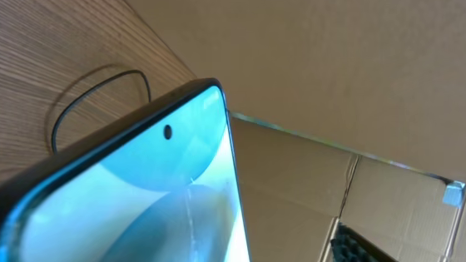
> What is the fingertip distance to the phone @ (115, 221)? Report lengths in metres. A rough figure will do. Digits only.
0.06
